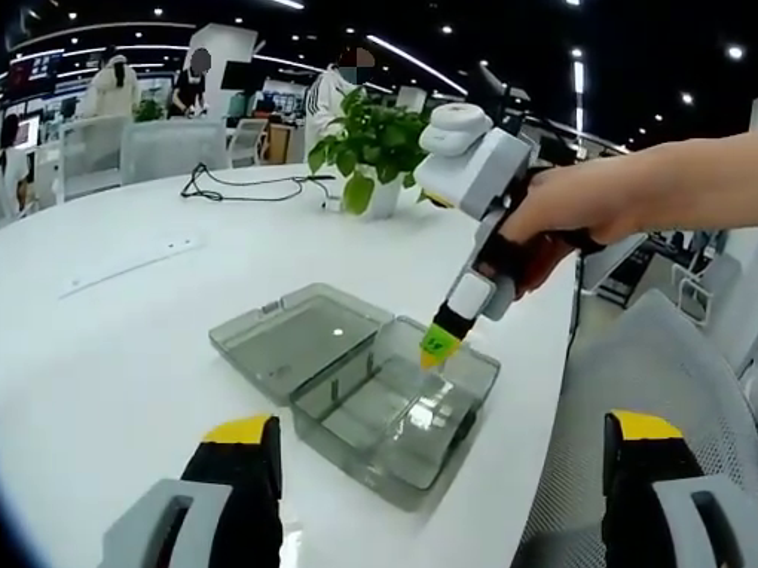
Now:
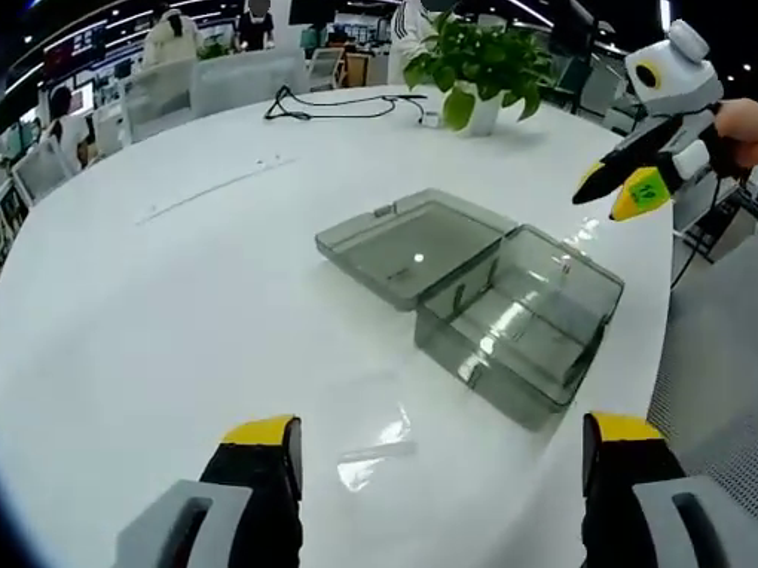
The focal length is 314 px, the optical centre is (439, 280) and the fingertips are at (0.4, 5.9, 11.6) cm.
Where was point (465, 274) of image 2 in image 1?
[341, 368]
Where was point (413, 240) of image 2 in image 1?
[298, 335]
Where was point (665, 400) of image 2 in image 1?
[564, 470]
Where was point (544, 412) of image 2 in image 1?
[417, 495]
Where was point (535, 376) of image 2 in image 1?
[409, 462]
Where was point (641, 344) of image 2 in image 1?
[527, 419]
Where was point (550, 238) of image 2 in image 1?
[425, 328]
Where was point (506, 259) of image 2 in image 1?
[381, 351]
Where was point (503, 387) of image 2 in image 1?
[371, 474]
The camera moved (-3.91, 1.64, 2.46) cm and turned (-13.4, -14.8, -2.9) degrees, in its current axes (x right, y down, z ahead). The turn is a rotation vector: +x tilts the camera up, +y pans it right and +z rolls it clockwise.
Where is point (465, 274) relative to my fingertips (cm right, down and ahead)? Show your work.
In image 1: (341, 368)
Lens distortion: too large to triangulate
Estimated depth ≈ 24.4 cm
Right of the camera = (x - centre x) · depth / focal length = (465 - 439) · 24.4 / 314 = 2.0 cm
Down from the camera = (y - centre y) · depth / focal length = (274 - 280) · 24.4 / 314 = -0.5 cm
From the fingertips = (right, down, depth) - fingertips = (2.0, -0.5, 24.4) - (0.4, 5.9, 11.6) = (1.6, -6.4, 12.8) cm
Would closing now pinch that exact spot? no
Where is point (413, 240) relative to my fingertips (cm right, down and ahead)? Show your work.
In image 1: (298, 335)
Lens distortion: too large to triangulate
Estimated depth ≈ 28.1 cm
Right of the camera = (x - centre x) · depth / focal length = (413 - 439) · 28.1 / 314 = -2.3 cm
Down from the camera = (y - centre y) · depth / focal length = (240 - 280) · 28.1 / 314 = -3.6 cm
From the fingertips = (right, down, depth) - fingertips = (-2.3, -3.6, 28.1) - (0.4, 5.9, 11.6) = (-2.7, -9.5, 16.5) cm
Would closing now pinch that exact spot? no
